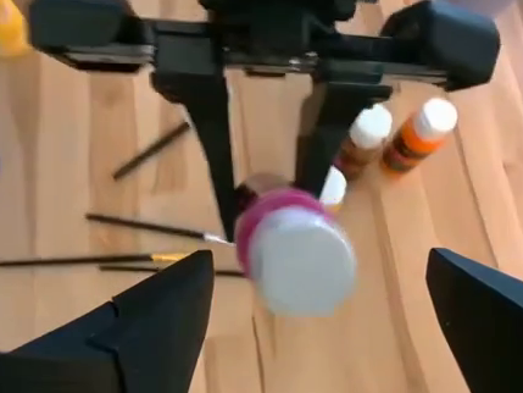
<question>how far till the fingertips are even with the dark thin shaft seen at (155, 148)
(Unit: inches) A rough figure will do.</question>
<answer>11</answer>
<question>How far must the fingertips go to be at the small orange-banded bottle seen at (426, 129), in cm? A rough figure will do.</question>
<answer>23</answer>
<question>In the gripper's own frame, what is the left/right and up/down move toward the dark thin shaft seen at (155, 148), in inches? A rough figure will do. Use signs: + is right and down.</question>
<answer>[-5, 1]</answer>
